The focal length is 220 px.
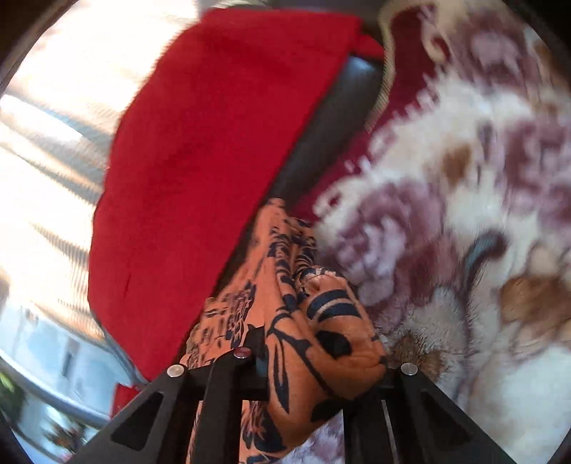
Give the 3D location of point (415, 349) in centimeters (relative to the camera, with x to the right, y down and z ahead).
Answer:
(7.8, 6.3, 10.8)

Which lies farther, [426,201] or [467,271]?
[426,201]

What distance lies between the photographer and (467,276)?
3.92 inches

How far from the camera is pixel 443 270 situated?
11.6 centimetres

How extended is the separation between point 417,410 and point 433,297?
0.288 ft

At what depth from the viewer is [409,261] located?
14.1cm

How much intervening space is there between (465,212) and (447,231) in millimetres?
20

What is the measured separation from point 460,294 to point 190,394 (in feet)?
0.484

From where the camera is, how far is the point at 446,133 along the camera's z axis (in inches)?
5.83

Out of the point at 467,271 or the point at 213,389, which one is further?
the point at 467,271

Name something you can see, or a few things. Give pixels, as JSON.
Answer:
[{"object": "garment", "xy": [278, 257]}]

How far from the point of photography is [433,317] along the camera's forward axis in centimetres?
10.8

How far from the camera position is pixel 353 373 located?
0.206ft

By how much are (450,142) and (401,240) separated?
0.109 metres

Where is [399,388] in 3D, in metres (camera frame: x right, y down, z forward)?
(0.040, 0.052, 0.060)

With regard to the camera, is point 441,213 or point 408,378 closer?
point 408,378

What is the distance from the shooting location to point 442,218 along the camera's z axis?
0.426 feet

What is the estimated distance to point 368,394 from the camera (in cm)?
6.0
